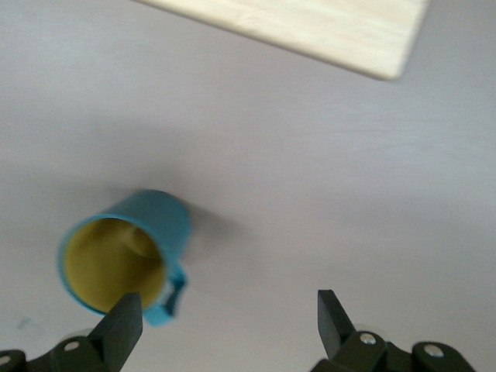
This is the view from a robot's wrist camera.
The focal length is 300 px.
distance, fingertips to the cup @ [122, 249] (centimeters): 17.4
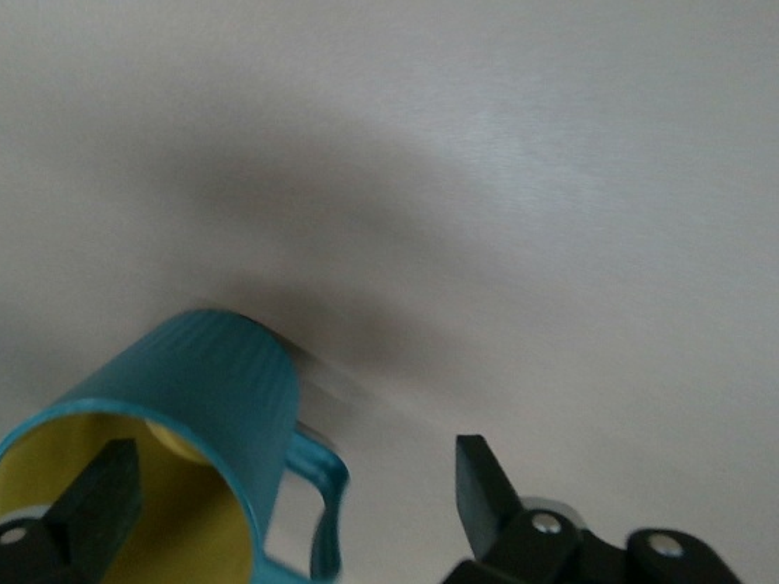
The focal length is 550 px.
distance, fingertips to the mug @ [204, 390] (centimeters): 3.4
